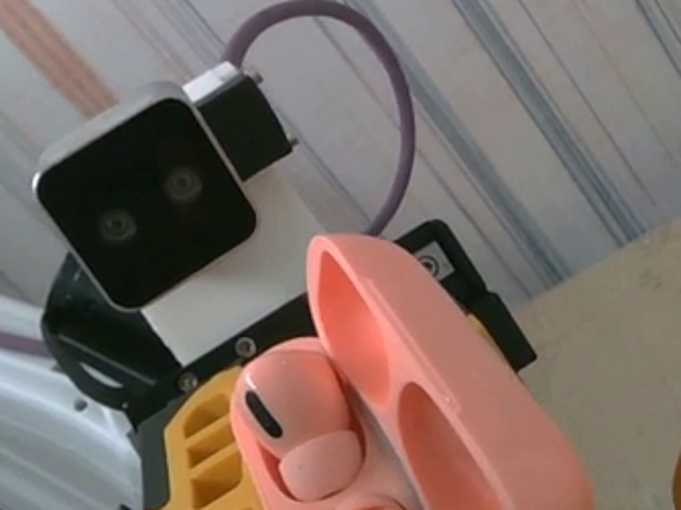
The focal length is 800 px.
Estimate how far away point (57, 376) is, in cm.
36.9
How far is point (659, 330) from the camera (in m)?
0.569
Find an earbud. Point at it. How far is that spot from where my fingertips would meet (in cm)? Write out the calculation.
Where the fingertips would meet: pixel (271, 442), depth ≈ 9.4 cm
Earbud: pixel (295, 401), depth ≈ 11.3 cm
Forward = object depth − fingertip depth = 11.3 − 9.4 = 1.9 cm
Right of the fingertips ≈ 0.4 cm
Down from the fingertips ≈ 0.1 cm
Straight-line distance = √(forward² + right² + down²) = √(1.9² + 0.4² + 0.1²) = 1.9 cm
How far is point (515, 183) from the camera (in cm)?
70.6
